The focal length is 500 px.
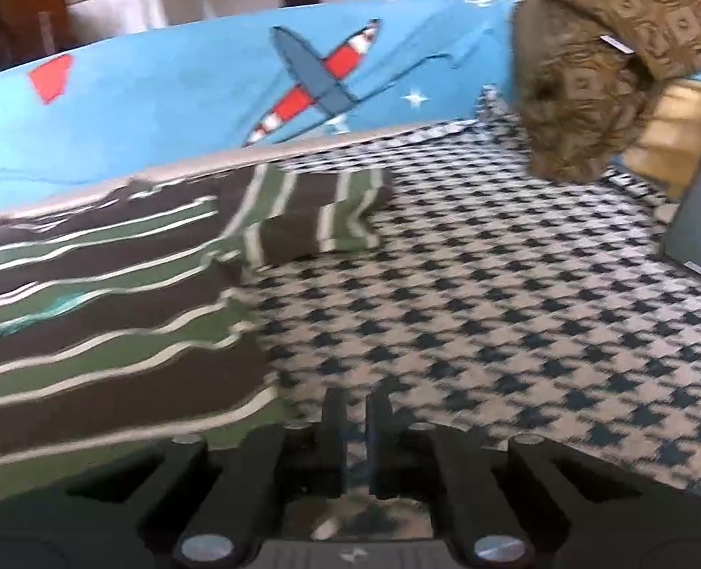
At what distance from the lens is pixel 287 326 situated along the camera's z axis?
26.9cm

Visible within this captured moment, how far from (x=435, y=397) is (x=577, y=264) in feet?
0.471

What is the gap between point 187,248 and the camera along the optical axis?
0.344 m

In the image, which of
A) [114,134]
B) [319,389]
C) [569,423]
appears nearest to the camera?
[569,423]

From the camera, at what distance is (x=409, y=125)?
1.840 feet

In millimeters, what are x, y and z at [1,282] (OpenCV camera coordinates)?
(-284, -2, 332)

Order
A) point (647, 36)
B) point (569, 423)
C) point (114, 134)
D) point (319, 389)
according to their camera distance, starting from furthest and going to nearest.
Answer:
point (114, 134)
point (647, 36)
point (319, 389)
point (569, 423)

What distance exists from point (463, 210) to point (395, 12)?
1.038 ft

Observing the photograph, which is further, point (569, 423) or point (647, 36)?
point (647, 36)

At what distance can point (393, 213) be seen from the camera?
1.219ft

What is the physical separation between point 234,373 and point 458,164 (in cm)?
32.1

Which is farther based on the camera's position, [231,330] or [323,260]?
[323,260]

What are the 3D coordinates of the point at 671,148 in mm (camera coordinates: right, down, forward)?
(275, -116, 350)

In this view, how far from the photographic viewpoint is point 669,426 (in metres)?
0.179

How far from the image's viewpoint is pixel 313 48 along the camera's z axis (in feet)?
1.710

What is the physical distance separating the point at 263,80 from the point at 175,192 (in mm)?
179

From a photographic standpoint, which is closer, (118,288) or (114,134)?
(118,288)

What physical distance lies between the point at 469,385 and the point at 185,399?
13.0 centimetres

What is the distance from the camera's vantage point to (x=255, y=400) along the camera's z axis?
208mm

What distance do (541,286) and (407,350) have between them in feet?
0.313

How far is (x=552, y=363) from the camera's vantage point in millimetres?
222

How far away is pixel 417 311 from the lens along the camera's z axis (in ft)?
0.884

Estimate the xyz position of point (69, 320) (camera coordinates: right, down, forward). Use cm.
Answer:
(-18.1, 2.3, 28.4)
